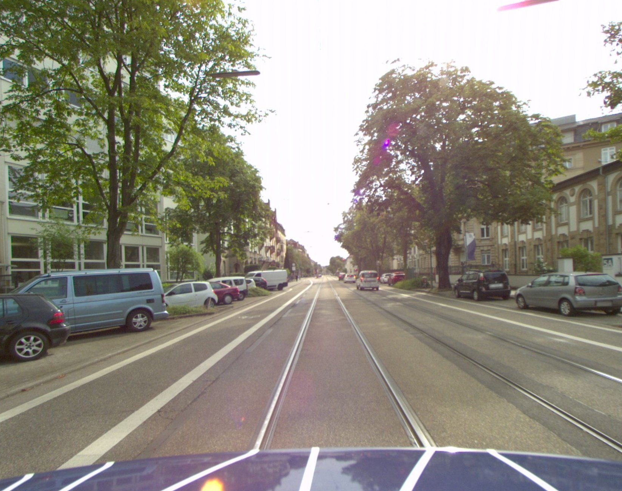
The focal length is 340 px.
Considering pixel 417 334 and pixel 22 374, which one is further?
pixel 417 334

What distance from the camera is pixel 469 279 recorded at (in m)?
18.3

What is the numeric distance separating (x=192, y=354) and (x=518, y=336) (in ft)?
25.4

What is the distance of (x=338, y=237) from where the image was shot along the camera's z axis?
71.7 meters

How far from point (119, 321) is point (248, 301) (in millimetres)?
12774

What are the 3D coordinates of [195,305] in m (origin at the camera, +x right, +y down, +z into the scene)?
(-5.60, 2.96, 16.44)

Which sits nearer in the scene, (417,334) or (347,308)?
(417,334)

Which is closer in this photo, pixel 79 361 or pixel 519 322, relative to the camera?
pixel 79 361

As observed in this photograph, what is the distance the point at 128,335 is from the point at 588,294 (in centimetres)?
1447

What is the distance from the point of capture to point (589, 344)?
279 inches

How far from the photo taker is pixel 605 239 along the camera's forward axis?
2264cm

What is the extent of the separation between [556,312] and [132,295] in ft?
45.6

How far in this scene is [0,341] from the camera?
6659 millimetres

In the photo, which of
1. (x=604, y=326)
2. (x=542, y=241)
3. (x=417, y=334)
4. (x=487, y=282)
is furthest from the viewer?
(x=542, y=241)

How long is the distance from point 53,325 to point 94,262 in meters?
16.9

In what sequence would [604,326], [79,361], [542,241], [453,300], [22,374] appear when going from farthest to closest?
[542,241] → [453,300] → [604,326] → [79,361] → [22,374]

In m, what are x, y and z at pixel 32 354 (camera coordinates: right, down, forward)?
(-5.75, 2.25, 6.95)

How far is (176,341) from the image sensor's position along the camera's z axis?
9.26m

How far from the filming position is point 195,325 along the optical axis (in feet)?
39.3

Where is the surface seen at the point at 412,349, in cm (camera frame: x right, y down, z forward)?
(215, 222, 708)

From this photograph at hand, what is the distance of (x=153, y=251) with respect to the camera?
29.0 metres

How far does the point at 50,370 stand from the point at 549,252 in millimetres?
33084

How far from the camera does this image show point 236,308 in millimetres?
17546
